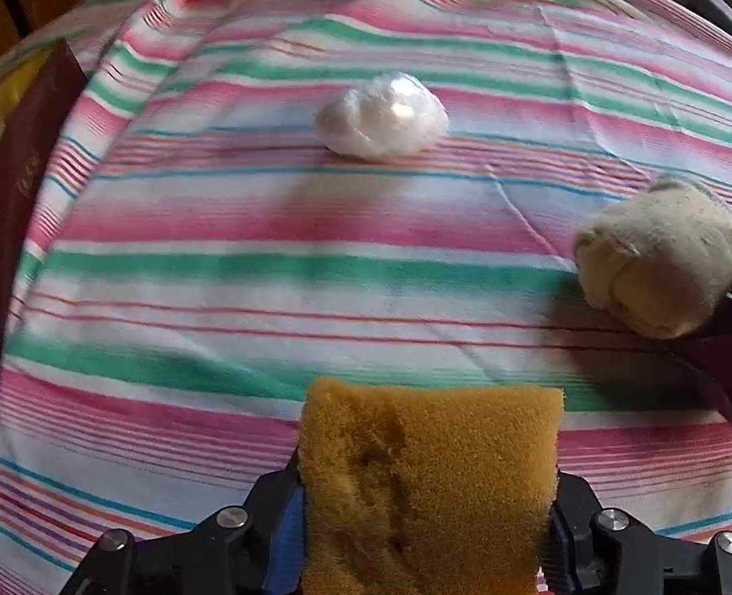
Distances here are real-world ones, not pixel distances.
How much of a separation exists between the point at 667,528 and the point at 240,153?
0.24 m

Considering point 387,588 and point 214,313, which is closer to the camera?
point 387,588

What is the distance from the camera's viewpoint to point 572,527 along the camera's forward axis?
0.227 feet

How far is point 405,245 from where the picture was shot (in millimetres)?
164

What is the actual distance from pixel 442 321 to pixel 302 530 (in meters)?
0.09

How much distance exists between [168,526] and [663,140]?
308 mm

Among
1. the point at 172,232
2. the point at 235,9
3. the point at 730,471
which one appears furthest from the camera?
the point at 235,9

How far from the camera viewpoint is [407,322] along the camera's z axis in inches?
5.82

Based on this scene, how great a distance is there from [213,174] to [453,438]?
16.6cm

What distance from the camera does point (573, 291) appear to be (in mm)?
149

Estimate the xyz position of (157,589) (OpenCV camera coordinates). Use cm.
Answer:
(-4.5, 5.7, 6.3)

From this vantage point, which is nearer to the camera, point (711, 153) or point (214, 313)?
point (214, 313)

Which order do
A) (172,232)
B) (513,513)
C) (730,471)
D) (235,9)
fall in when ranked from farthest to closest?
(235,9), (172,232), (730,471), (513,513)

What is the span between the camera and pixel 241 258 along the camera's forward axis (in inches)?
6.50

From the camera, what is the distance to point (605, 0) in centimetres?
28.1

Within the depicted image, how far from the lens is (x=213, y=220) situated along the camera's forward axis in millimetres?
176

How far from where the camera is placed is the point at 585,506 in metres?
0.07

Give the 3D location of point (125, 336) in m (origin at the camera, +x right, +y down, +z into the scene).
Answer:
(-0.097, 0.014, 0.150)

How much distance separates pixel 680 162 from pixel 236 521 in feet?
0.87

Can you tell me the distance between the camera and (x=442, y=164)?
0.18 m

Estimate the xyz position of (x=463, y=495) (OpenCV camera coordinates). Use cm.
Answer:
(2.0, 4.2, 8.1)

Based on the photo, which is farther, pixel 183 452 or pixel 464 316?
pixel 464 316

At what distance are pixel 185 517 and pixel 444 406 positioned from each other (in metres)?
0.10
